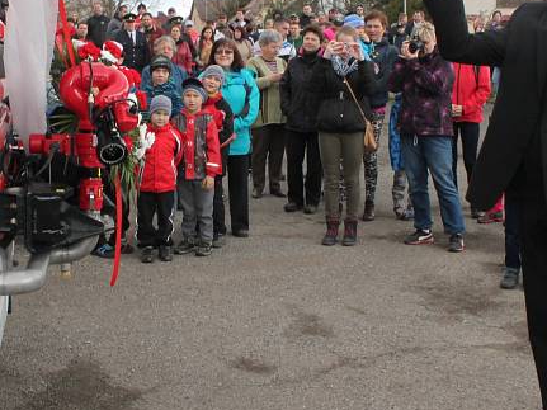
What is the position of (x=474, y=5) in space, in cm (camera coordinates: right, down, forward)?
(1499, -1492, 6563)

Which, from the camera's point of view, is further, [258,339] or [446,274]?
[446,274]

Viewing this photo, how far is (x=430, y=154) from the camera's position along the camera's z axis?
7.50 metres

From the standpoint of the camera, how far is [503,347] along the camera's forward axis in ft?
16.8

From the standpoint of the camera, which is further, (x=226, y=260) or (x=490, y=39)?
(x=226, y=260)

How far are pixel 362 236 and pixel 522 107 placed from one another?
437 cm

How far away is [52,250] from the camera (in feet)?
10.7

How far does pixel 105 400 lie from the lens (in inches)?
171

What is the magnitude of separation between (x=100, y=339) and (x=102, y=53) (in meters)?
2.20

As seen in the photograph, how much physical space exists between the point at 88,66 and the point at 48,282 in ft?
10.8

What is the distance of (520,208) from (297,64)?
489cm

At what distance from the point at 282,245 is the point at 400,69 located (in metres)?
1.85

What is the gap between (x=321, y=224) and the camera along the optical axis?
8587 millimetres

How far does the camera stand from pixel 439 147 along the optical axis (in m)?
7.47

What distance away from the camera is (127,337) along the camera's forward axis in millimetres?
5250

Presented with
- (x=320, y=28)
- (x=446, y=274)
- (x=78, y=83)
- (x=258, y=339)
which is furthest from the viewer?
(x=320, y=28)

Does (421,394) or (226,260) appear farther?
(226,260)

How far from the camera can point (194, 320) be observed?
5.59 metres

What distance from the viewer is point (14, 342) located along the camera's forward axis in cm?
511

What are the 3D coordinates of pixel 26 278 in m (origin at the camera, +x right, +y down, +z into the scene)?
(-0.82, 0.24, 2.89)

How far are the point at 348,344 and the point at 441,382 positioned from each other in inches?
29.0

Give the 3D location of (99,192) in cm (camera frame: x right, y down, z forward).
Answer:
(-69, -5, 344)

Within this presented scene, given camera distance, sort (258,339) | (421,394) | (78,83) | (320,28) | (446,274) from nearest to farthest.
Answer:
(78,83), (421,394), (258,339), (446,274), (320,28)
